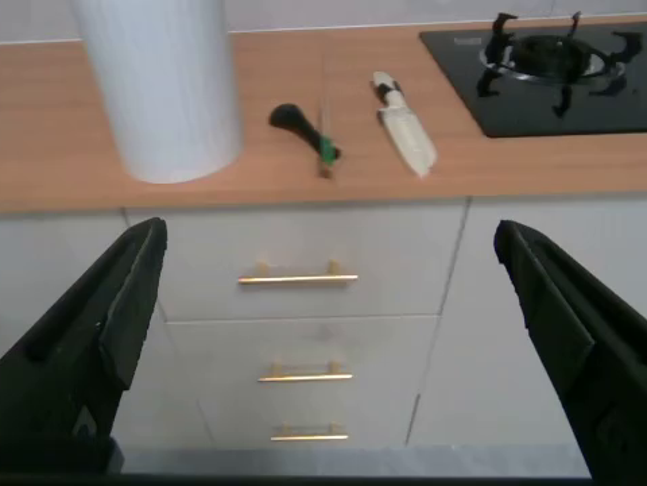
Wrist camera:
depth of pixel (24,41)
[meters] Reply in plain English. In this image, the depth of pixel (24,41) is roughly 0.862 m.
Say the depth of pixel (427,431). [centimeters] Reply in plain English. Pixel (427,431) sits 86.8 cm from the camera.
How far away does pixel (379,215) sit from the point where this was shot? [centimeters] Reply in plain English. The camera is separated from pixel (379,215) by 49.1 cm.
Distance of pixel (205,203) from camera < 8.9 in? no
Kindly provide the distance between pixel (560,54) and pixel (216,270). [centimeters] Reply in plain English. Going straight from pixel (560,54) to pixel (216,270) covers 59.2 cm.
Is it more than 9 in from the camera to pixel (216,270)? yes
